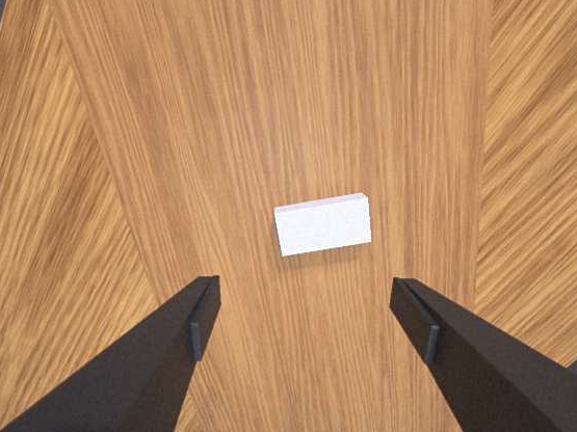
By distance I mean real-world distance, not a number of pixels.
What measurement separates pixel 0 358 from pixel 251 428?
26.9cm

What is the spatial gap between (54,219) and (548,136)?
40.5 centimetres

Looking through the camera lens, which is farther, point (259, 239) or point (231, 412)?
point (231, 412)

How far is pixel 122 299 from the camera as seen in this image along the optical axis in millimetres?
264

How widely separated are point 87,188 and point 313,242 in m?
0.189

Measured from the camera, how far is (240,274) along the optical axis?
259 mm

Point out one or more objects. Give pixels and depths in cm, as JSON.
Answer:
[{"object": "block", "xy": [323, 223], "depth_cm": 22.8}]

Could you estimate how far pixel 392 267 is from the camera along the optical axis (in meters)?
0.262

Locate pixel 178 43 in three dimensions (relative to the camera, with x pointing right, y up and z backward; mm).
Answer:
(-77, 120, -206)

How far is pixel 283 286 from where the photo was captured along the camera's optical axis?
0.864ft

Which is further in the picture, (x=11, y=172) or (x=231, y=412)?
(x=231, y=412)

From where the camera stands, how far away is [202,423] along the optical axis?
0.310 metres

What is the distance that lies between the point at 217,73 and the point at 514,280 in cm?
31.1

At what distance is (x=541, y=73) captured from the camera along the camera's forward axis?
22.2 cm

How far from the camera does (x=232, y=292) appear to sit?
26.4 cm

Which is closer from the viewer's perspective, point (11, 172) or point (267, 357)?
point (11, 172)

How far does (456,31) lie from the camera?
21.1cm

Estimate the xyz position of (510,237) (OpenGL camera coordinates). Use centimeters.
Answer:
(19.3, -1.9, -25.9)
